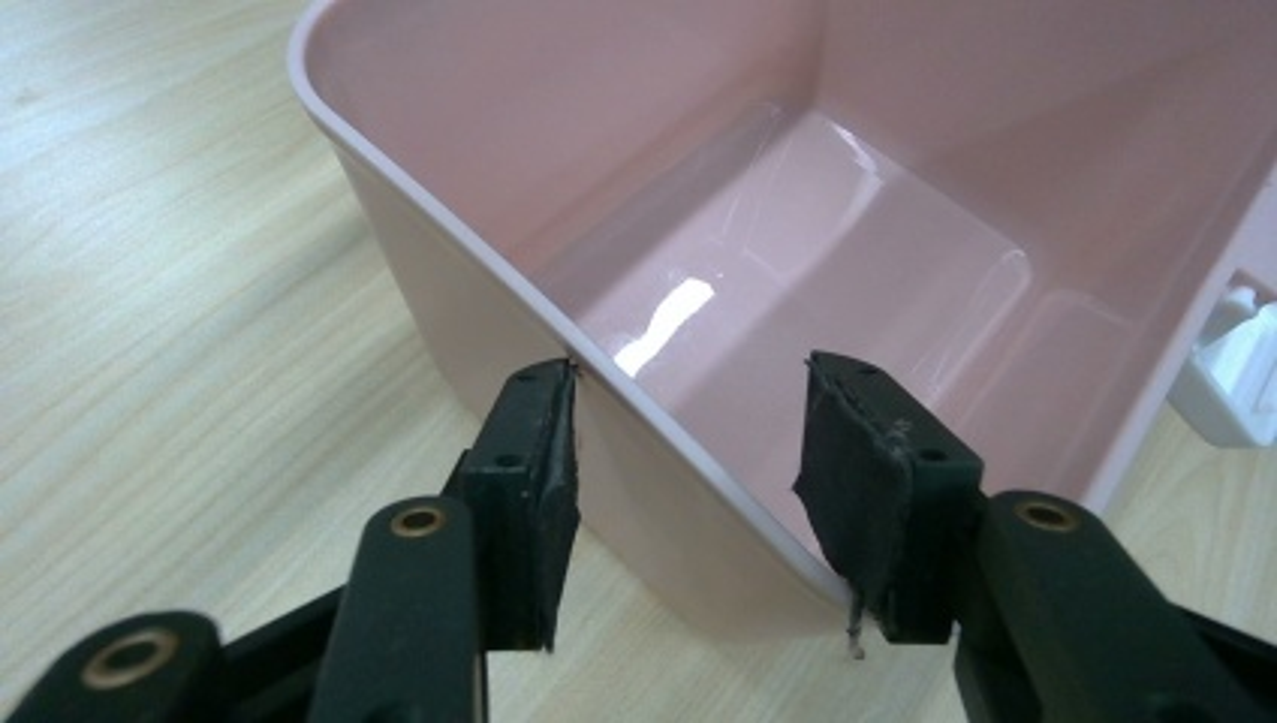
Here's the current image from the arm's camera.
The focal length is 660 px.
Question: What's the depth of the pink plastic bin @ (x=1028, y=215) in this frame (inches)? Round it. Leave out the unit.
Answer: 10

